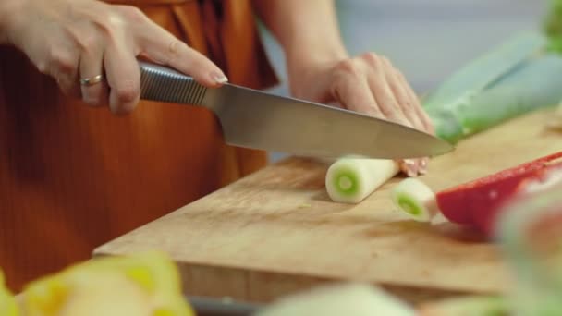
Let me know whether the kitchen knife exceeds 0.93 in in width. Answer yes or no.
yes
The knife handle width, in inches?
about 1.0 in
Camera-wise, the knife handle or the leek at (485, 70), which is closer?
the knife handle
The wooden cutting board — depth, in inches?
about 36.5 in
